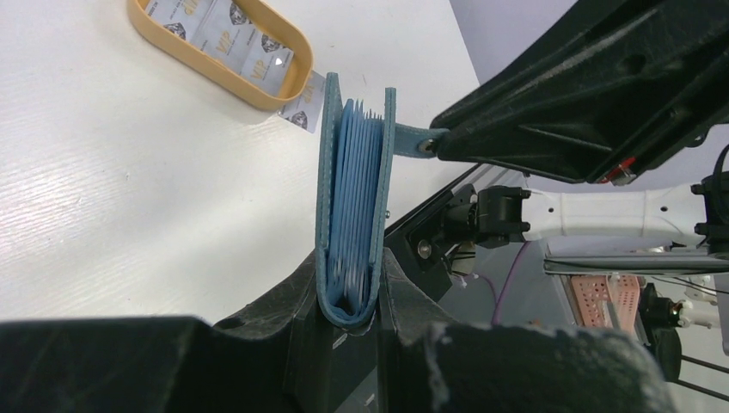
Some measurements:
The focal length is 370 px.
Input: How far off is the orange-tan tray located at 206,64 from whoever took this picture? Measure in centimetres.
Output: Looks like 38.5 centimetres.
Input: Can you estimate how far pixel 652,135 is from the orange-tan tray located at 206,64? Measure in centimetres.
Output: Best guess: 38.7 centimetres.
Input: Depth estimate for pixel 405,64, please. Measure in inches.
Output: Approximately 24.5 inches.
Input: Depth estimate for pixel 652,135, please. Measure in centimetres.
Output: 16.1 centimetres, roughly.
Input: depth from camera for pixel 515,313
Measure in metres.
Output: It's 0.755 metres away.
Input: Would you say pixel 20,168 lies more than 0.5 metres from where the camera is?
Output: no
